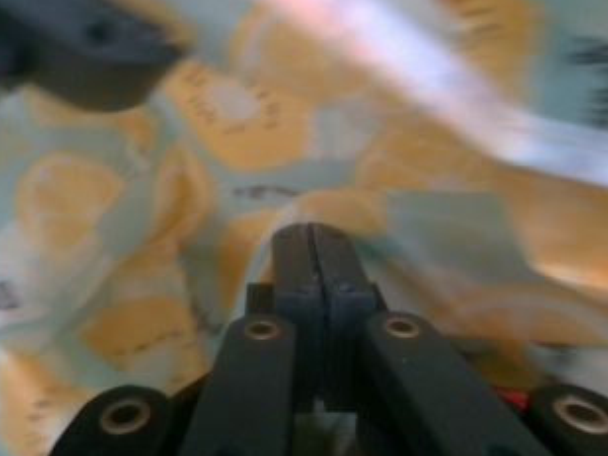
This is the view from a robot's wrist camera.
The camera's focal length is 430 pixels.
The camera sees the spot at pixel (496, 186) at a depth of 3.9 inches.
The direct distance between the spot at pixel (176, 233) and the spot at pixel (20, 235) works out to 1.8 inches.
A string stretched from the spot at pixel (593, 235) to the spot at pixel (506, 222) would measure 0.7 inches.
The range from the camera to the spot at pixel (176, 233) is 4.8 inches.
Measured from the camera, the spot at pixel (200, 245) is 4.8 inches away.
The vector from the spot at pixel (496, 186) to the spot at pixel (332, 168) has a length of 1.5 inches.
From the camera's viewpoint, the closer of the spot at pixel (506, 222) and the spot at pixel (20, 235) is the spot at pixel (506, 222).
